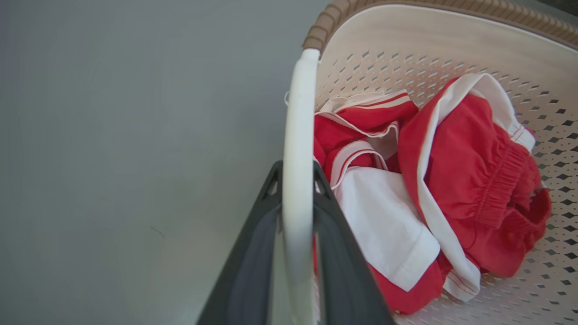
Input: point (404,206) further than 68 millimetres from cam
Write 1 for yes and 0 for no.
Output: 1
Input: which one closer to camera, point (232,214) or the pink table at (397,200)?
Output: not in frame
Input: how far away is the basket wall at (451,49) from point (128,114)
Give it in millimetres. Roughly is fine.
Output: 304 millimetres
Input: the depth at point (209,272)? Give it in millimetres. Roughly is fine.
Output: 224 millimetres
